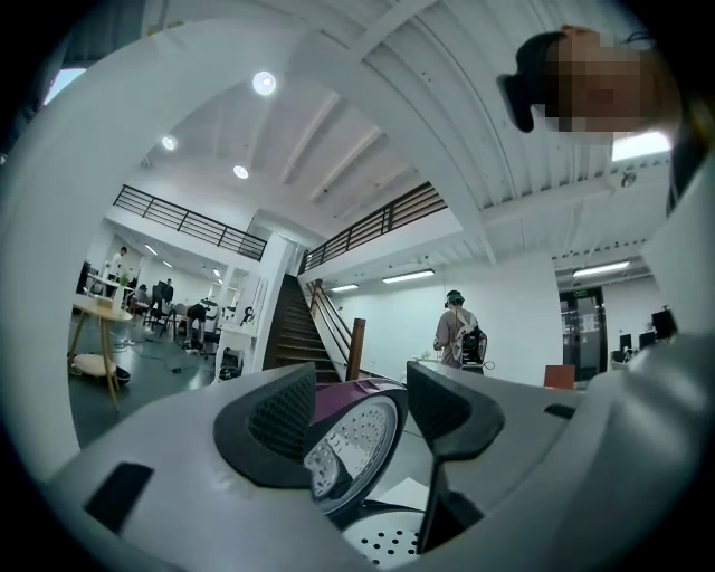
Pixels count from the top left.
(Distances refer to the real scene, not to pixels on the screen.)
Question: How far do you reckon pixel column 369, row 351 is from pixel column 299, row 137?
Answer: 6.64 m.

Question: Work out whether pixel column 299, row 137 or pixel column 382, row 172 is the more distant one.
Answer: Pixel column 382, row 172.

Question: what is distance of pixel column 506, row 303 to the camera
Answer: 2.23 m.

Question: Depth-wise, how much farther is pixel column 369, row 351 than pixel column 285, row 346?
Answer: 1.38 m.

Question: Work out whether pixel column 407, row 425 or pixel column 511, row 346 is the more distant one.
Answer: Pixel column 511, row 346.

